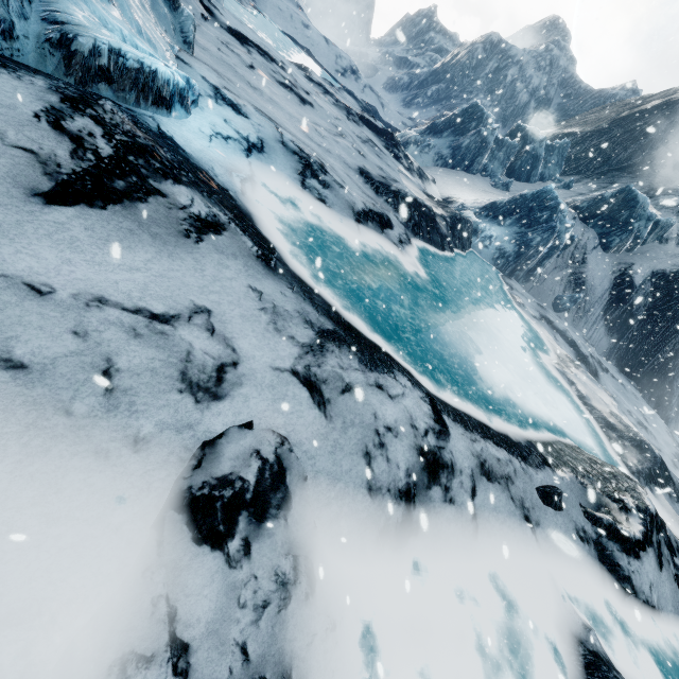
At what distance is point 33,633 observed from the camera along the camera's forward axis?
206cm

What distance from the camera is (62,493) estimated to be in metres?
2.45

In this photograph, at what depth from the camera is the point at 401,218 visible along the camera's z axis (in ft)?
45.3

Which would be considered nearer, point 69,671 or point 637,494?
point 69,671

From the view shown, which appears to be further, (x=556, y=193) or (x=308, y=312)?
(x=556, y=193)

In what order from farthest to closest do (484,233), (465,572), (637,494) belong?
1. (484,233)
2. (637,494)
3. (465,572)

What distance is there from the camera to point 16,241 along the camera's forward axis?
3.00m

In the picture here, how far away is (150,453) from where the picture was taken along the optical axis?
2867 millimetres

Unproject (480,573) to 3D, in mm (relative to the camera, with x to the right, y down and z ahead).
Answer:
(1876, 3122, 4531)

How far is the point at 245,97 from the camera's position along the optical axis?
426 inches

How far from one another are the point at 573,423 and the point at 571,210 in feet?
79.0

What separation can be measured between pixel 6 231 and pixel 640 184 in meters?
50.8

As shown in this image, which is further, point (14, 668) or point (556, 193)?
point (556, 193)

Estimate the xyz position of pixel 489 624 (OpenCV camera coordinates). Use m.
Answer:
(1.86, 3.52, 4.20)

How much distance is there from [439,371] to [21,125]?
778 cm

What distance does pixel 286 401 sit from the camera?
384 centimetres

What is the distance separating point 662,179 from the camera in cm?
3612

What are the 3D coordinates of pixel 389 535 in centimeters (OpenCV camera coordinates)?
(58, 226, 393)

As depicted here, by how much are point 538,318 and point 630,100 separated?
44.9 meters

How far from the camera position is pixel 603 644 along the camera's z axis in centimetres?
516

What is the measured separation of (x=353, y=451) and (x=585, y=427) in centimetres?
1253

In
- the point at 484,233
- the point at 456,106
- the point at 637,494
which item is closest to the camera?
the point at 637,494

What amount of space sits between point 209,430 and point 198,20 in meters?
17.5
